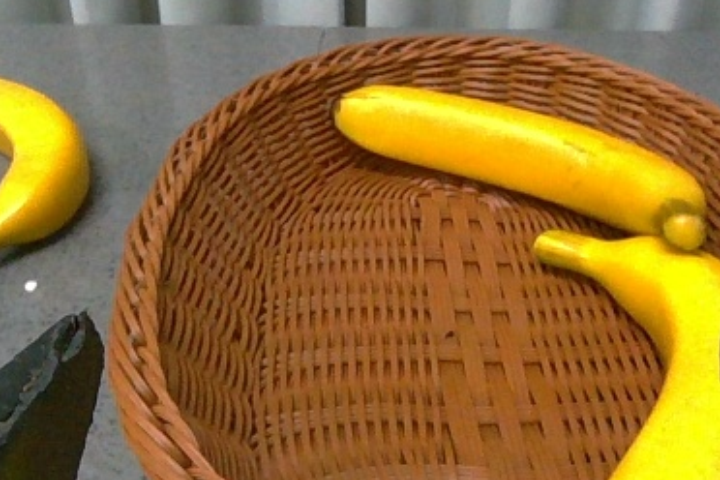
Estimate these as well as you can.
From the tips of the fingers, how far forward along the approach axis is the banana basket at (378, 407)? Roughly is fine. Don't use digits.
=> five inches
